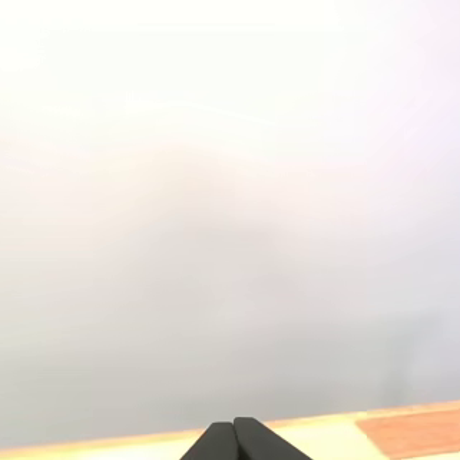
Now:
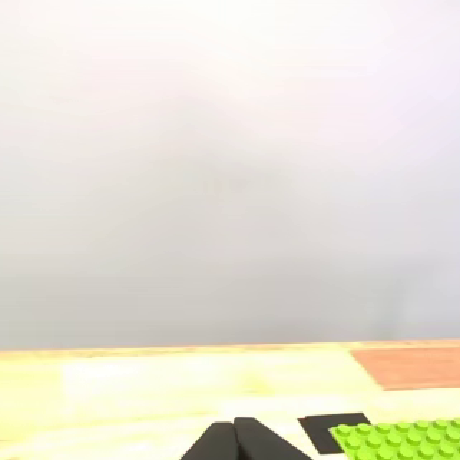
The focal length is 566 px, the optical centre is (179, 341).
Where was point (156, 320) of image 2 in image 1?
[168, 396]
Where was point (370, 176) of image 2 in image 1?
[362, 243]
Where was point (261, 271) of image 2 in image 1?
[266, 340]
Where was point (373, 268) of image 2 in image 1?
[375, 329]
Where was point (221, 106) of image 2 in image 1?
[214, 191]
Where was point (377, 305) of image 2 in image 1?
[384, 364]
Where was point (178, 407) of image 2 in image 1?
out of view
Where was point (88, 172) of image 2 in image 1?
[93, 262]
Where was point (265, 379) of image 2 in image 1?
hidden
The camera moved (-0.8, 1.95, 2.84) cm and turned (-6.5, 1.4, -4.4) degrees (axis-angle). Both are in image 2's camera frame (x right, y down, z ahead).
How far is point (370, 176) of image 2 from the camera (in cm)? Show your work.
Same point in image 1: (362, 243)
Lens distortion: small
Corrected for the turn = (362, 243) rotated by (6.5, -1.4, 4.4) degrees = (361, 191)
Disparity in y = 191 - 176 = 15 px
Pixels from centre = 191 - 341 = -150 px
Depth = (focal length * move down - pixels from centre * move ahead) / disparity = (566 * 1.95 - (-150) * 2.84) / 15 = (1103.7 - (-426)) / 15 = 1529.7 / 15 = 102.0 cm
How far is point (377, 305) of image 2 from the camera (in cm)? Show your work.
Same point in image 1: (384, 364)
Lens distortion: small
Corrected for the turn = (384, 364) rotated by (6.5, -1.4, 4.4) degrees = (369, 315)
Disparity in y = 315 - 305 = 10 px
Pixels from centre = 315 - 341 = -26 px
Depth = (focal length * move down - pixels from centre * move ahead) / disparity = (566 * 1.95 - (-26) * 2.84) / 10 = (1103.7 - (-73.84)) / 10 = 1177.54 / 10 = 117.8 cm
